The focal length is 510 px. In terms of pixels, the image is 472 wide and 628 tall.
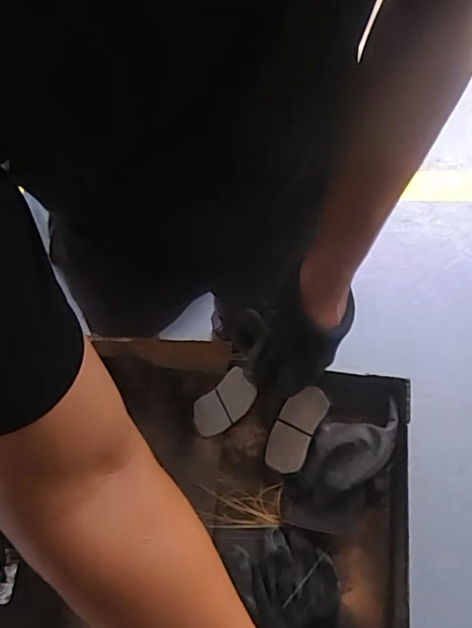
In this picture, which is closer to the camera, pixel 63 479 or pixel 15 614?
pixel 63 479

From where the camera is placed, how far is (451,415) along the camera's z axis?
53.01 inches

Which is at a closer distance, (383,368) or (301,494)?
(301,494)

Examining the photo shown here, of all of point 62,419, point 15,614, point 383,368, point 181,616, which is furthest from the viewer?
point 383,368

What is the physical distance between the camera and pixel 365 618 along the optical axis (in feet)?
1.711

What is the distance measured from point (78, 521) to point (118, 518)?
2.5 cm

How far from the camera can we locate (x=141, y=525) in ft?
0.972

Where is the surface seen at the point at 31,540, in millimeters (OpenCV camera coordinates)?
(-109, 121, 270)

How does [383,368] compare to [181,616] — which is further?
[383,368]

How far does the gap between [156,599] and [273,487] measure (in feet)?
0.903

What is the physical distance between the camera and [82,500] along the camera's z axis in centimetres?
27.8

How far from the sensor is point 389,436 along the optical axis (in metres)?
0.550

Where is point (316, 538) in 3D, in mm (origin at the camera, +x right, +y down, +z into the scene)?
(84, 236, 533)

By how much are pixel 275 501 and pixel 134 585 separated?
284 mm

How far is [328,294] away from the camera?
0.426 meters

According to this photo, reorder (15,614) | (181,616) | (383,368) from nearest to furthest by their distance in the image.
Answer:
(181,616) < (15,614) < (383,368)

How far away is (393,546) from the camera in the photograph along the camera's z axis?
543mm

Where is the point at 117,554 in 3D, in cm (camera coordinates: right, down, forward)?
(-6.7, 13.5, 28.3)

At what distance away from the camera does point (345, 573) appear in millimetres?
531

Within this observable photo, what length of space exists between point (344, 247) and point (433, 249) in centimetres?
121.5

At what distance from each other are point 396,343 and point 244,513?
976 mm

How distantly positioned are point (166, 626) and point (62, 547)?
8.3cm

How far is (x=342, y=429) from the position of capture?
0.563 metres
